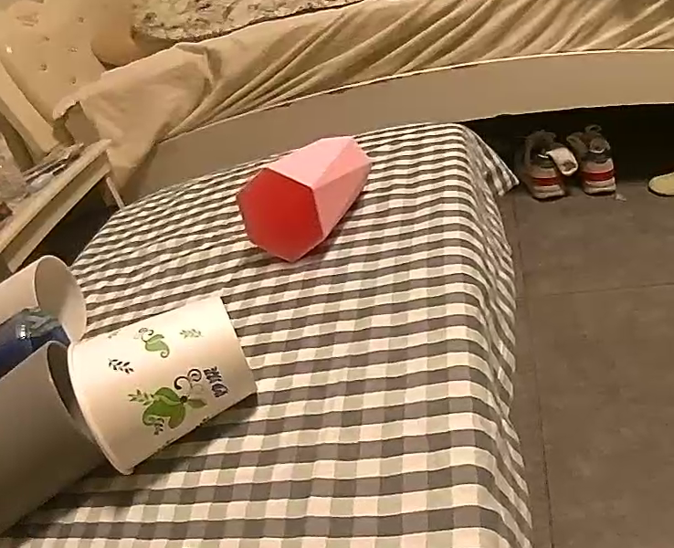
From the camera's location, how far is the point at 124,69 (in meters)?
1.43

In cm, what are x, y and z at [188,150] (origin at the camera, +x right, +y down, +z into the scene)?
(-38.7, -32.6, 140.0)

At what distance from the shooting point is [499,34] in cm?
114.2

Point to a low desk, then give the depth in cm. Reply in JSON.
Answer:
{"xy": [365, 513], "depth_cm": 20.8}

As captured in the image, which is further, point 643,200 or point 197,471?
point 643,200

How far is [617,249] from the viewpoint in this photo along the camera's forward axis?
110.4cm

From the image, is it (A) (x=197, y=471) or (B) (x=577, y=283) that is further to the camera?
(B) (x=577, y=283)

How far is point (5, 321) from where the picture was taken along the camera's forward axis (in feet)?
1.09

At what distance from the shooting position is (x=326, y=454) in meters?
0.24

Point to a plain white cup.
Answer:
[18,303]

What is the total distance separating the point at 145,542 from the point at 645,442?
2.429ft

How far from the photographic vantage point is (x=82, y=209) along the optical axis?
1.36m

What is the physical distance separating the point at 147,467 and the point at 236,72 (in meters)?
1.20

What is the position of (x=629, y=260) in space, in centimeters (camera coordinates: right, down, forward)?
(60.0, -4.7, 106.3)

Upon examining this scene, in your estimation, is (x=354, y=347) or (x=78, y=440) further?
(x=354, y=347)

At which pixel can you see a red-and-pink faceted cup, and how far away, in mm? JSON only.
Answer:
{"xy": [301, 194], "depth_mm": 358}

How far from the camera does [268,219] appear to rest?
377 mm

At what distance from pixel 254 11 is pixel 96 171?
559 millimetres

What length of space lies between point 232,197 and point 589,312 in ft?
2.41

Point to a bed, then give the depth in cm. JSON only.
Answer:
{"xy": [457, 29], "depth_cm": 115.5}

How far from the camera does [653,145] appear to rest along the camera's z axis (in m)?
1.40
